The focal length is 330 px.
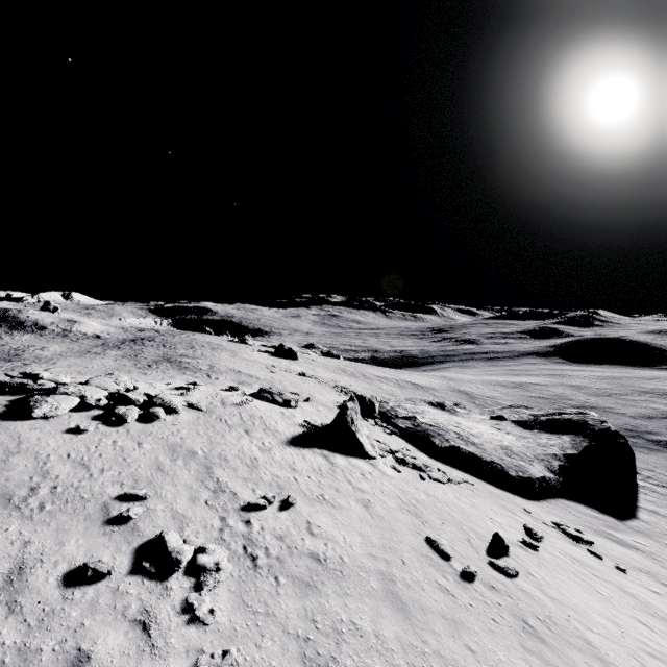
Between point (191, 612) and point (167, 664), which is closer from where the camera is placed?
point (167, 664)

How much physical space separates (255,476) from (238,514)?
2.49 meters

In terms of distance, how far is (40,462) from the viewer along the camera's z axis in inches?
410

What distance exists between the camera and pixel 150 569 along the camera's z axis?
8219 millimetres

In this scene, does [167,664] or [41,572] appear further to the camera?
[41,572]

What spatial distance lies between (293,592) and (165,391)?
50.8ft

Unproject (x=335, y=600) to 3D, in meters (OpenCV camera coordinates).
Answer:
(0.04, 7.17, 8.95)

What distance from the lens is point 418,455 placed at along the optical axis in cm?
2412

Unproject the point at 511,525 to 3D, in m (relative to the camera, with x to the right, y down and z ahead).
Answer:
(9.11, 9.86, 17.09)

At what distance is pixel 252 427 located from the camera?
18031 millimetres

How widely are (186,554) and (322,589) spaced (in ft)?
12.5

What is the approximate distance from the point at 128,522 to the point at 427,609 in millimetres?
8859

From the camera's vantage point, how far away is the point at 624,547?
1853 cm

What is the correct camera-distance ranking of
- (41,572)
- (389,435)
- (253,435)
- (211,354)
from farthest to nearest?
1. (211,354)
2. (389,435)
3. (253,435)
4. (41,572)

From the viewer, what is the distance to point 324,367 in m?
65.1

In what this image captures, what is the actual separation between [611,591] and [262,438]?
52.7ft

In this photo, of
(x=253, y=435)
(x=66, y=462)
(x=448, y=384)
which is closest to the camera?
(x=66, y=462)

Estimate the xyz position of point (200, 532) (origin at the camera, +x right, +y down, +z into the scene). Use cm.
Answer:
(-395, 590, 991)

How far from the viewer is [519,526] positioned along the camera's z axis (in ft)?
56.7

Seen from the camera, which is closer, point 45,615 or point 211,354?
point 45,615

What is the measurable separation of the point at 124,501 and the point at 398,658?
28.1 ft

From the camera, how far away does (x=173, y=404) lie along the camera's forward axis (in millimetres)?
17000

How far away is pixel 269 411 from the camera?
21484mm
